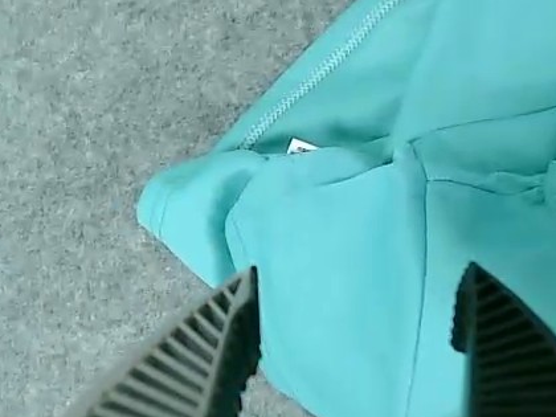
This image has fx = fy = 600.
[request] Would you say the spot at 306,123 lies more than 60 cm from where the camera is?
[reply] No.
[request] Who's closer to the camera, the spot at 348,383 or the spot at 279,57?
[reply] The spot at 348,383.
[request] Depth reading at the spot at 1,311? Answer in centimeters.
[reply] 31 cm.
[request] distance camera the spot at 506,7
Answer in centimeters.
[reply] 19 cm.
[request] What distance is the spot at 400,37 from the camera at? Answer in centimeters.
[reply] 22 cm.
